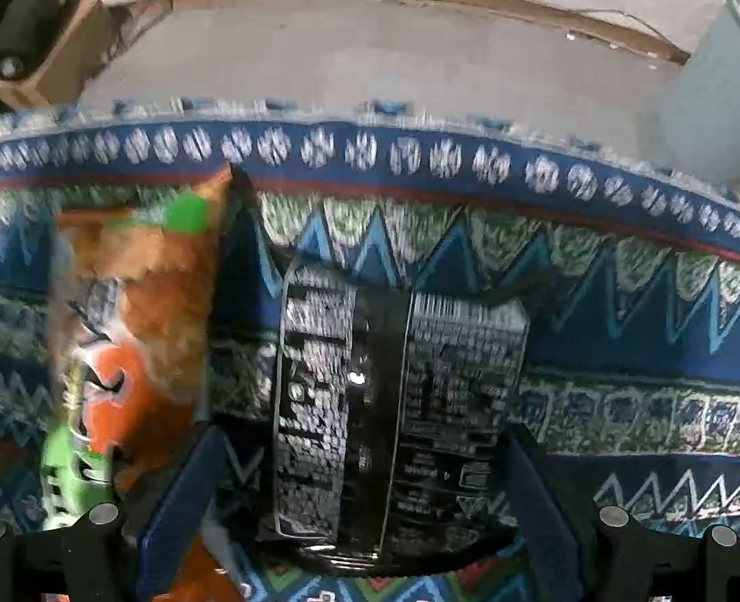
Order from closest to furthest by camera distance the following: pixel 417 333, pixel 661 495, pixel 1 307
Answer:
pixel 417 333
pixel 661 495
pixel 1 307

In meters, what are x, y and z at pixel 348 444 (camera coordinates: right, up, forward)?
(-0.006, -0.038, 0.108)

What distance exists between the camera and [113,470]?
8.3 centimetres

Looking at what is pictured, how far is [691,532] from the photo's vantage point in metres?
0.12

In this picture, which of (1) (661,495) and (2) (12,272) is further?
(2) (12,272)

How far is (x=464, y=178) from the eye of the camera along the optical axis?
128 millimetres

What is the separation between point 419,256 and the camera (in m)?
0.13

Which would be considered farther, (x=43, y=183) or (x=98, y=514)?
(x=43, y=183)

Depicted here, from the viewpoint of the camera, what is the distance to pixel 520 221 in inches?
4.97

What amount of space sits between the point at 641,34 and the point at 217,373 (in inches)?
31.94

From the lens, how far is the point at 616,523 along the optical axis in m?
0.07

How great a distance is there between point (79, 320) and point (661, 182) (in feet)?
0.62

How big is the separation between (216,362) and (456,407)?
0.282 feet

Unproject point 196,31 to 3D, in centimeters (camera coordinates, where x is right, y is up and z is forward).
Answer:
(-31.1, 49.5, 61.3)

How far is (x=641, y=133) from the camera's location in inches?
21.20

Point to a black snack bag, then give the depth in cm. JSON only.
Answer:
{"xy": [393, 397], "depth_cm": 10.4}

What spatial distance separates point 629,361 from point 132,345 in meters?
0.15

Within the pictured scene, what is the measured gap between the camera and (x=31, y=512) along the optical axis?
135 millimetres
